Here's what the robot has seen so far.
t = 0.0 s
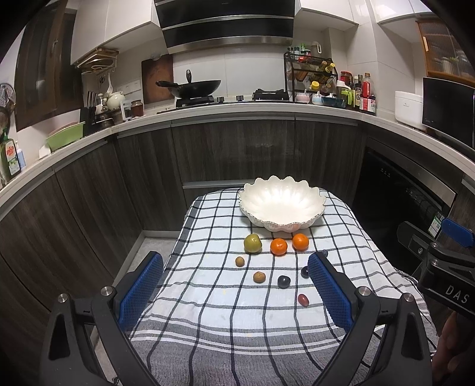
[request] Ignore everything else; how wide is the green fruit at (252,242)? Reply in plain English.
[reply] Edge to edge, the green fruit at (252,242) spans 4.6 centimetres.
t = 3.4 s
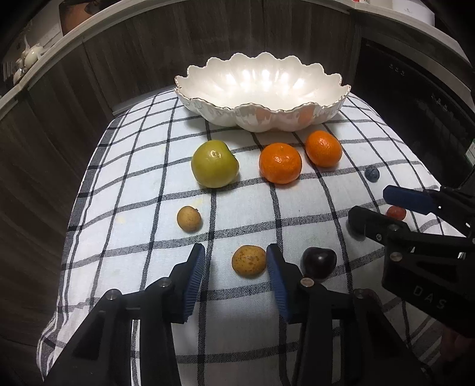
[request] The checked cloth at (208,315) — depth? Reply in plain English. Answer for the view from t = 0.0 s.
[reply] The photo places the checked cloth at (208,315) at a depth of 31.5 centimetres.
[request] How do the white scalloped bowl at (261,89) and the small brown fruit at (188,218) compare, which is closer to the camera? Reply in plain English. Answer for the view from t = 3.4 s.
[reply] The nearer to the camera, of the white scalloped bowl at (261,89) and the small brown fruit at (188,218), is the small brown fruit.
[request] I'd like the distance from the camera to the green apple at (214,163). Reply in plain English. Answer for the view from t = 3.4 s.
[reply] By my estimate, the green apple at (214,163) is 16.3 centimetres from the camera.
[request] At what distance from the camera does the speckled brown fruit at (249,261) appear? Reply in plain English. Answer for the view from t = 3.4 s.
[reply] By my estimate, the speckled brown fruit at (249,261) is 12.8 centimetres from the camera.
